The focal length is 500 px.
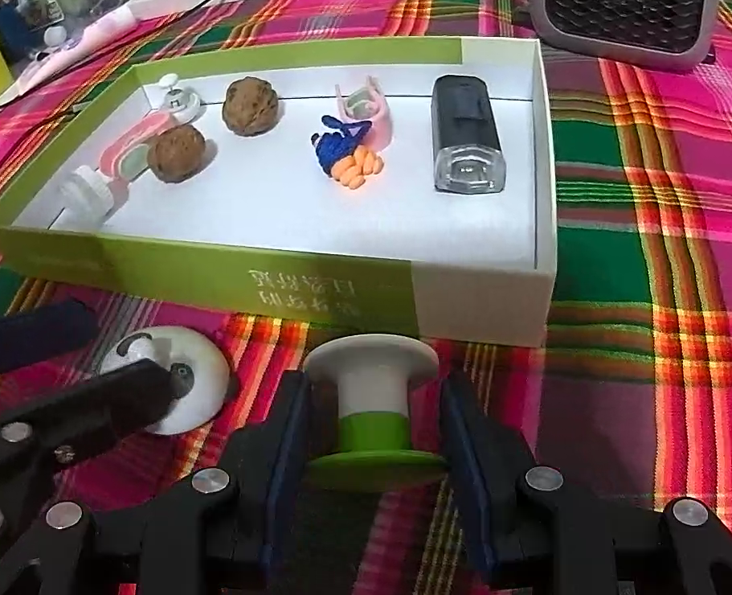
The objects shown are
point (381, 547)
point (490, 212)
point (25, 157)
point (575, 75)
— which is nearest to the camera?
point (381, 547)

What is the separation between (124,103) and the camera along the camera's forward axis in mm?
259

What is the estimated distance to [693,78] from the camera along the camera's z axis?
22.5 cm

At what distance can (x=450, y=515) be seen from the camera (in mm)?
121

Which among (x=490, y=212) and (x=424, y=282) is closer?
(x=424, y=282)

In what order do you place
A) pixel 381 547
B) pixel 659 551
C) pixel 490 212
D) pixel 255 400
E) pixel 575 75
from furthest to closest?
1. pixel 575 75
2. pixel 490 212
3. pixel 255 400
4. pixel 381 547
5. pixel 659 551

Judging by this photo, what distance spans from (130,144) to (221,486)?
0.686ft

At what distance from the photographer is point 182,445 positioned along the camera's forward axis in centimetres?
14.3

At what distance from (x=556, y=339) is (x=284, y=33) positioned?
11.94 inches

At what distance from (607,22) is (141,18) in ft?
1.57

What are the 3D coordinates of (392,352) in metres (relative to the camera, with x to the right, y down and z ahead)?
(0.006, 0.013, 0.113)

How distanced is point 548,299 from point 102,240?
0.14 m

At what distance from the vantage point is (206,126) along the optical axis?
0.26 metres

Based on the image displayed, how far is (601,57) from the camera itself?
0.24 m

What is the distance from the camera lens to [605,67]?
239 mm

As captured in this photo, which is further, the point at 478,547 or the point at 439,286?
the point at 439,286

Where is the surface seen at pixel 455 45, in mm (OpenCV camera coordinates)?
(43, -119, 211)

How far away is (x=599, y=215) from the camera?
17.4 cm

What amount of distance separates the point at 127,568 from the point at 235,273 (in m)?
0.10

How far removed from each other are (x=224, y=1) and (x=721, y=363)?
0.51 metres

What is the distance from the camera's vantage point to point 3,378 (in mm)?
169

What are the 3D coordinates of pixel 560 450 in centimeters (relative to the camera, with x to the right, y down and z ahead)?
(5.3, 4.3, 12.5)

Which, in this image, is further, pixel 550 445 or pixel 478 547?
pixel 550 445
